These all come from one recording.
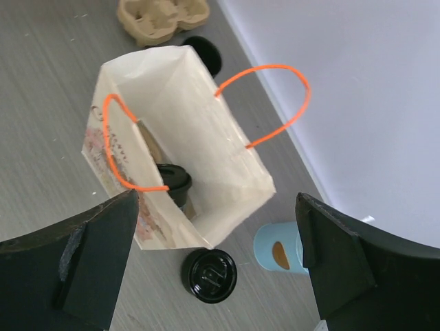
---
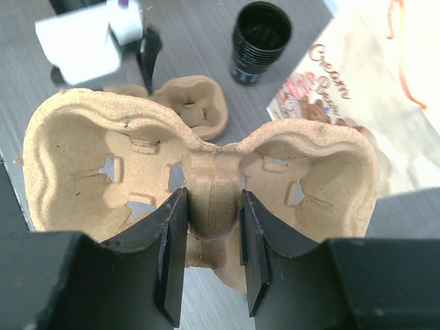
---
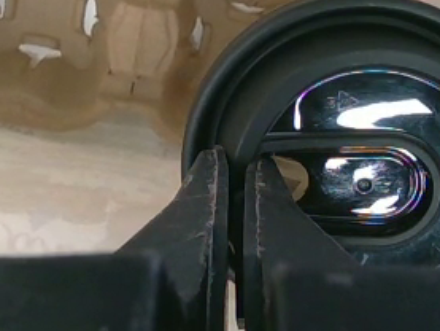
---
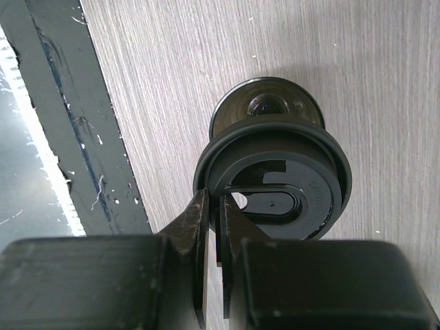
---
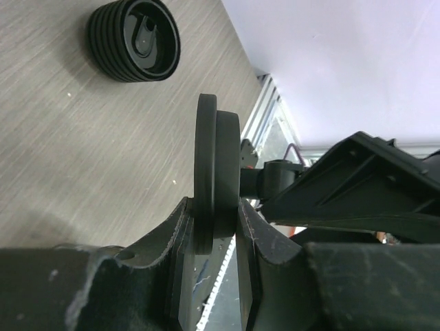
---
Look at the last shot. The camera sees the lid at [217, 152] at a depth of 12.3 centimetres.
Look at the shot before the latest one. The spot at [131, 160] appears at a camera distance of 34.2 centimetres.
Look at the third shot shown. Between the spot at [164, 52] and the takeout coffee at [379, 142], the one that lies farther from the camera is the spot at [164, 52].
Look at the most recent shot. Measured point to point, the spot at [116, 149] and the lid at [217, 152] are 26.4 centimetres apart.
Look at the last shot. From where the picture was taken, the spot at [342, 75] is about 62.7 centimetres away.
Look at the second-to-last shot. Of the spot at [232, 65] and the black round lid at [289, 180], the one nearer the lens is the black round lid at [289, 180].
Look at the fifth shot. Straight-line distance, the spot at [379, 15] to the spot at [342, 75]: 14.4 centimetres.
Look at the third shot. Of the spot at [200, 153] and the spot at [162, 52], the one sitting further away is the spot at [162, 52].
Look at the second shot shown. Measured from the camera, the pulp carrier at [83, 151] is 16.8 centimetres away.
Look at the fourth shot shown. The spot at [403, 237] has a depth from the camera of 31.8 centimetres.
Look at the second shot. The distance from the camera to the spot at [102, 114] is 13.6 centimetres.
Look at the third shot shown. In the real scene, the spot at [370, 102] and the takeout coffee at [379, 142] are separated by 0.9 centimetres, point to point.
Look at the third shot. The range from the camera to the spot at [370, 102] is 14.3 centimetres.
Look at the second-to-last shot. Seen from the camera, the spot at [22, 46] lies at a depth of 30.9 centimetres.
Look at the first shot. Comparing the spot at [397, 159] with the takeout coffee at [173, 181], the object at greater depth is the spot at [397, 159].
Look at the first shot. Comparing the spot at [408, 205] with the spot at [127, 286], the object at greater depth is the spot at [408, 205].
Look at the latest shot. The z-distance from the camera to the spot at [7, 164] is 25.7 centimetres.
